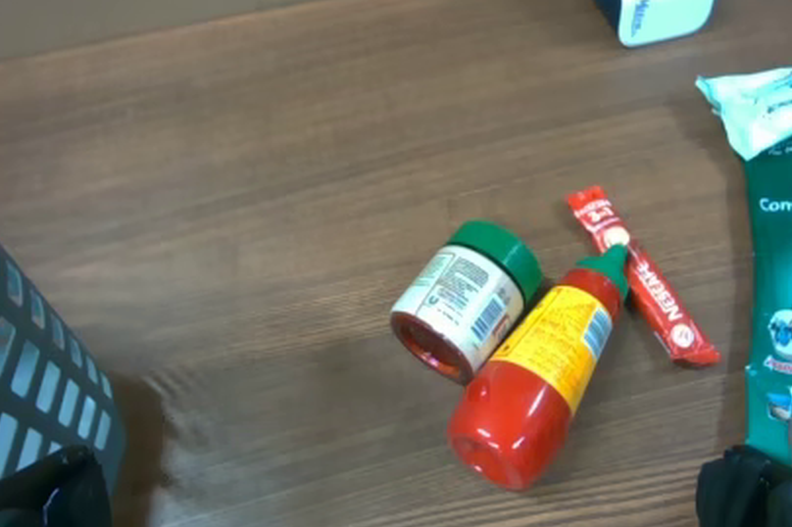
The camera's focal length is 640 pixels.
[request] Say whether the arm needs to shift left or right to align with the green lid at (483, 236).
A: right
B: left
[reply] A
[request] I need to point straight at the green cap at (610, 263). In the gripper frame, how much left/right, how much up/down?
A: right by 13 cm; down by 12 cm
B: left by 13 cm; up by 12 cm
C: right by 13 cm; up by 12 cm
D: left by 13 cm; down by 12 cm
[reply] A
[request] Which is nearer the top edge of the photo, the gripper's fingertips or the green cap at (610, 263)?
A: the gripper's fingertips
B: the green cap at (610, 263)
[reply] B
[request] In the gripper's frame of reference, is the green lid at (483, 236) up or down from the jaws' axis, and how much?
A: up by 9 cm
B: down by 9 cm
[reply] B
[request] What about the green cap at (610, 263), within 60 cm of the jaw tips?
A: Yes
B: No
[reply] A
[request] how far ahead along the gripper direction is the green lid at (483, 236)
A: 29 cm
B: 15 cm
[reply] A
